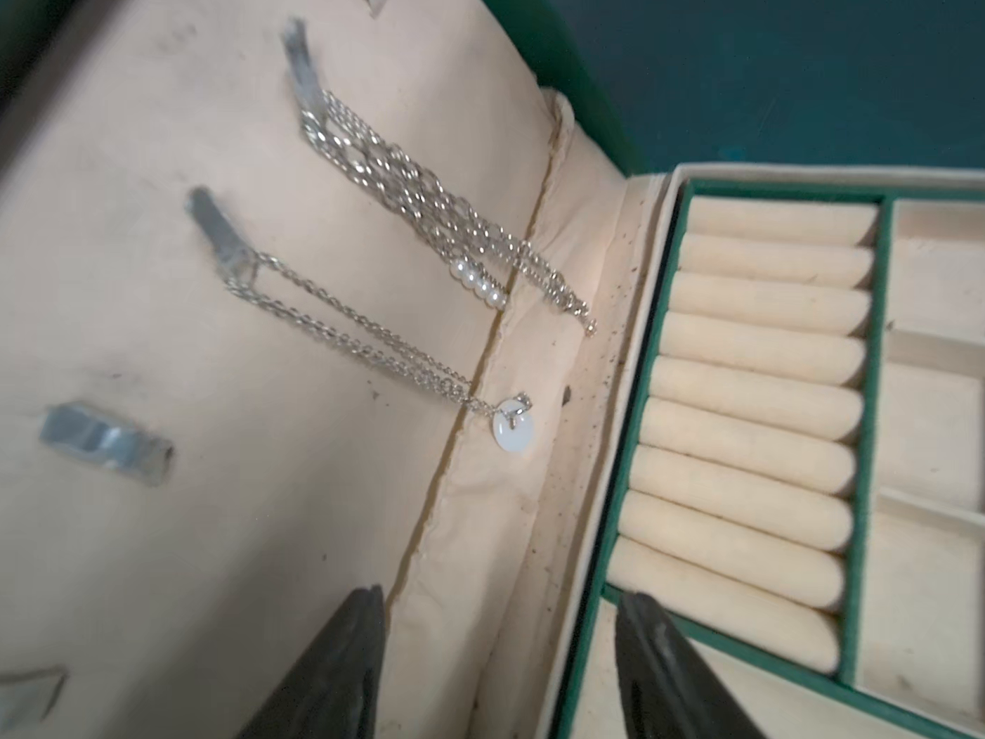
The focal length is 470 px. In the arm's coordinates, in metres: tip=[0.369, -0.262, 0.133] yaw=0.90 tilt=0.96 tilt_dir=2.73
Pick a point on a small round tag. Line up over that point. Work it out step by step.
Small round tag: at (511, 436)
Where the gripper would land: (573, 607)
Error right in the image ≈ -0.015 m
Error up in the image ≈ 0.052 m
Image right, in the arm's axes = (cos(yaw), sin(yaw)) = (cos(0.90), sin(0.90)) = (0.622, 0.783)
Image up, in the arm's axes = (-sin(yaw), cos(yaw)) = (-0.783, 0.622)
Move = error right × image right + error up × image up = -0.015 × (0.622, 0.783) + 0.052 × (-0.783, 0.622) = (-0.050, 0.021) m
Target = tip + move = (0.369, -0.262) + (-0.050, 0.021) = (0.319, -0.241) m
Length of the move = √((-0.050)² + 0.021²) = 0.054 m
Lined up before the move (within 0.02 m)? 0.054 ≥ 0.02, so no
